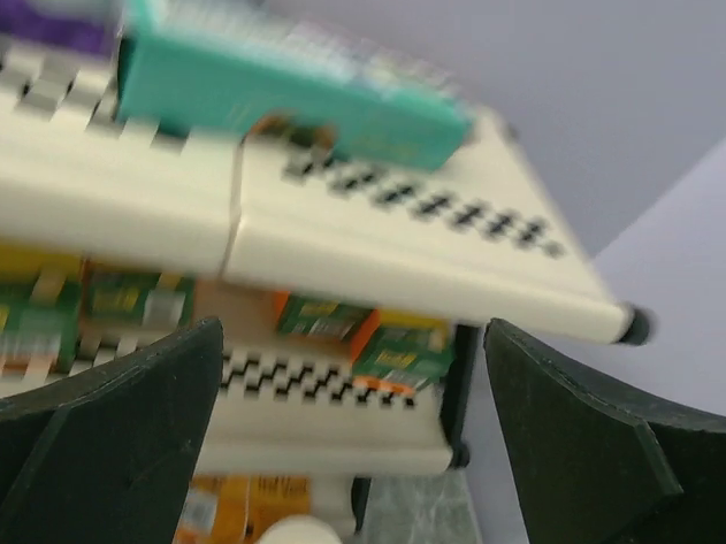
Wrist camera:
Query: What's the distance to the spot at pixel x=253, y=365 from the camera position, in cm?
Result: 34.1 cm
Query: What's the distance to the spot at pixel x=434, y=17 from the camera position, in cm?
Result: 36.4 cm
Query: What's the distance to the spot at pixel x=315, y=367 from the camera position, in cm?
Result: 36.4 cm
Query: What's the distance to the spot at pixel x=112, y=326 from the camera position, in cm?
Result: 31.1 cm
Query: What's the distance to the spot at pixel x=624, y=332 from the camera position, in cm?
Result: 25.9 cm
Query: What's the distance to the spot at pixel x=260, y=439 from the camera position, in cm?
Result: 30.9 cm
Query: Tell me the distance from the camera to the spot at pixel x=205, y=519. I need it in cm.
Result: 37.3 cm
